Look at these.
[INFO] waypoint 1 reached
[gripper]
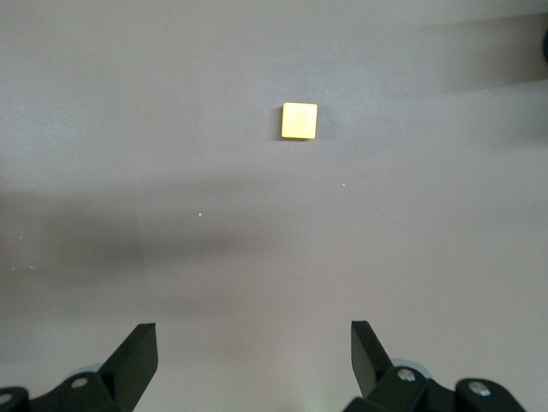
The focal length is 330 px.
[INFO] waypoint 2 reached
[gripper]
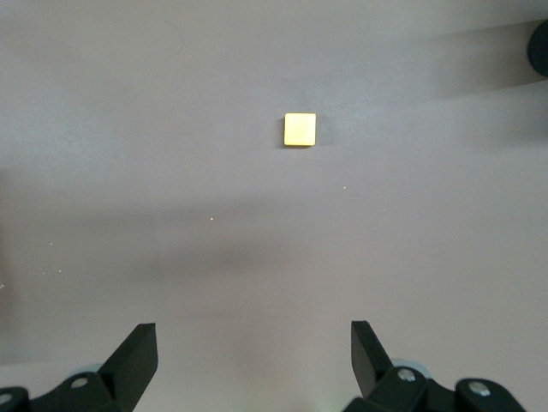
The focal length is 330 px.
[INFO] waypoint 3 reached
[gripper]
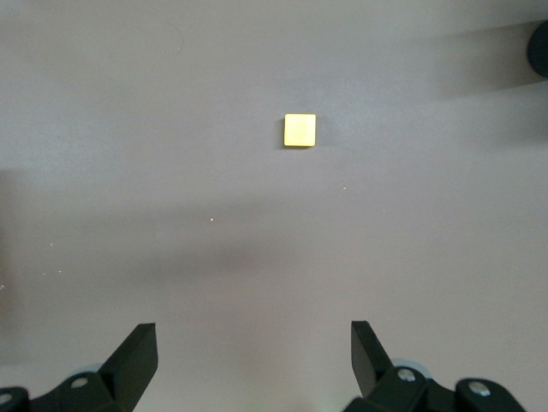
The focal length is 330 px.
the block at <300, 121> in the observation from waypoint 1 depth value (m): 0.489
